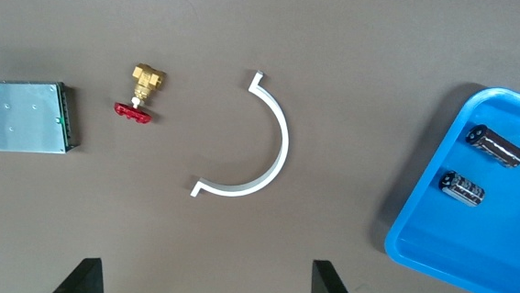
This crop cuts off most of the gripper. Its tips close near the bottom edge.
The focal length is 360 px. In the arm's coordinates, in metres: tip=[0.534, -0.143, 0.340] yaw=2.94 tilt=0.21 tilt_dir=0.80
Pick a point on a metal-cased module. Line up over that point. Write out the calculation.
Metal-cased module: pixel (23, 117)
Where the gripper would land: (249, 125)
Offset right in the image: about -0.315 m
Offset up in the image: about 0.015 m
Image right, in the arm's axes = (cos(yaw), sin(yaw)) = (cos(2.94), sin(2.94)) = (-0.980, 0.200)
Image up, in the arm's axes = (-sin(yaw), cos(yaw)) = (-0.200, -0.980)
Move = offset right * image right + offset up * image up = -0.315 * (-0.980, 0.200) + 0.015 * (-0.200, -0.980) = (0.306, -0.078) m
Target = tip + move = (0.534, -0.143) + (0.306, -0.078) = (0.840, -0.221) m
Distance to move = sqrt(0.306^2 + (-0.078)^2) = 0.316 m
Lined up before the move (within 0.02 m)? 0.316 >= 0.02, so no
